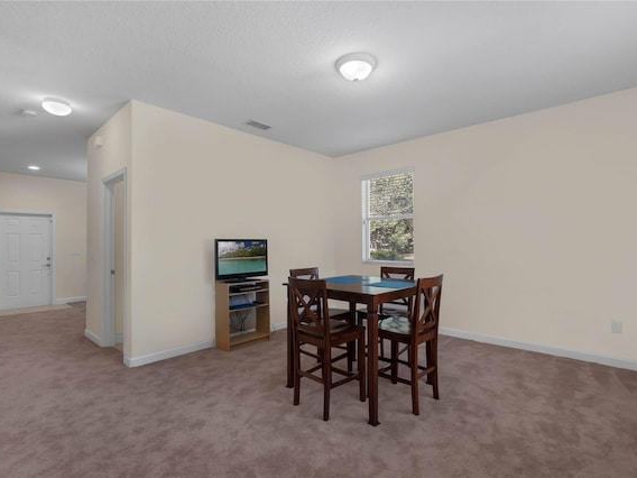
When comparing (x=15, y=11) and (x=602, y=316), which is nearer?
(x=15, y=11)

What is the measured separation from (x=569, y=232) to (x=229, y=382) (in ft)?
12.2

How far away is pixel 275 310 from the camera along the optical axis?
4.83m

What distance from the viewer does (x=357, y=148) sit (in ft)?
17.5

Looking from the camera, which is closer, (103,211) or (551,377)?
(551,377)

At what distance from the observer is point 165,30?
2.34 meters

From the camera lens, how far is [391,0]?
2.04 m

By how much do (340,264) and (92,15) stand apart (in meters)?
4.43

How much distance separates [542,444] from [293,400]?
1.66 m

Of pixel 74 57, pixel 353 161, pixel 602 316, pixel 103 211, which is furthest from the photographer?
pixel 353 161

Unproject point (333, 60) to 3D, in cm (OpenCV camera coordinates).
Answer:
(12, -144, 270)

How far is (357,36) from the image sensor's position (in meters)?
2.38

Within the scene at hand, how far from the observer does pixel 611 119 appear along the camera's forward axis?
3.28m

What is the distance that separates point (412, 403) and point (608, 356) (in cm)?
233

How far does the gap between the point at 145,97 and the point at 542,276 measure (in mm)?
4618

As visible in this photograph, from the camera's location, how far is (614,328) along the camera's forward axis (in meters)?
3.26

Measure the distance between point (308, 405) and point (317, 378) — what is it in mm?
289

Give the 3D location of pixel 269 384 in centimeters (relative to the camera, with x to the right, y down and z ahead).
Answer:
(-42, 126, 292)

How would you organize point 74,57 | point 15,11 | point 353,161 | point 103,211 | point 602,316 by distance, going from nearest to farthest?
point 15,11, point 74,57, point 602,316, point 103,211, point 353,161

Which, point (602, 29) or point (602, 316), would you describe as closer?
point (602, 29)

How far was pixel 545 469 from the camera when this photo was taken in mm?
1784

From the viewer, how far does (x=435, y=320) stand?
2.63 meters

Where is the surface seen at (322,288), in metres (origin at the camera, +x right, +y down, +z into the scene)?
(0.03, 0.35, 2.35)
